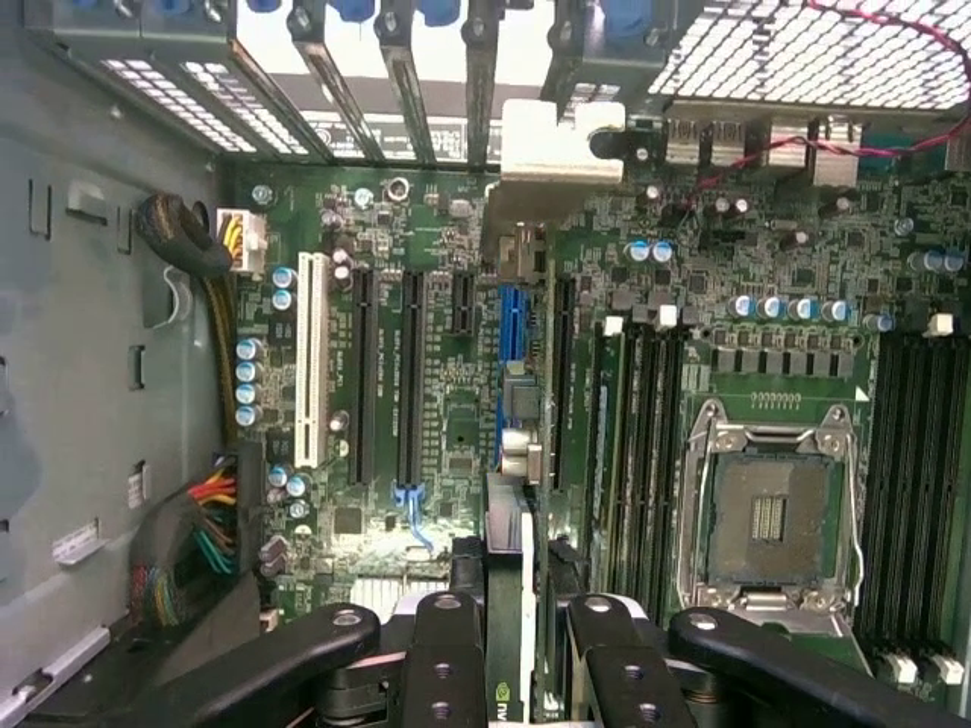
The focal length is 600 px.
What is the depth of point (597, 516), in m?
0.257
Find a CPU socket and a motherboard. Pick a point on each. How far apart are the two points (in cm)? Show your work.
CPU socket: pixel (766, 507), depth ≈ 25.8 cm
Motherboard: pixel (736, 348), depth ≈ 25.5 cm
Gap in the image plane ≈ 7.1 cm
Depth gap = 25.8 - 25.5 = 0.3 cm
Straight-line distance = √(gap in the image plane² + depth gap²) = √(7.1² + 0.3²) = 7.1 cm
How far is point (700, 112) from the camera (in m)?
0.221
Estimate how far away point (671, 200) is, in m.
0.249
